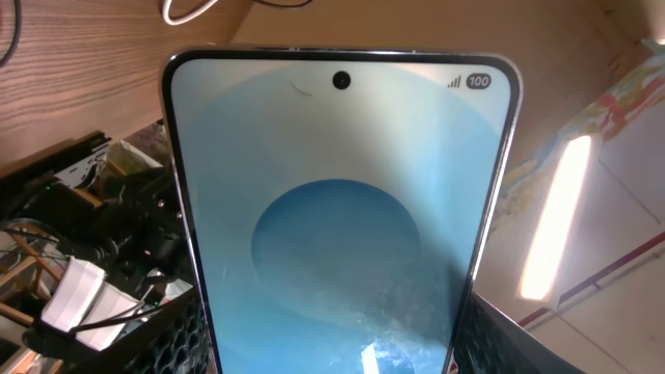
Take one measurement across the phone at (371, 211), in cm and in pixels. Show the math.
Physical size: about 7.1 cm
Opposite edges: (184, 211), (490, 211)
Apparent size = 490 - 184 = 306 px
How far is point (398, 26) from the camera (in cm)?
77.7
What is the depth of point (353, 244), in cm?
8.1
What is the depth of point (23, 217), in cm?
42.1
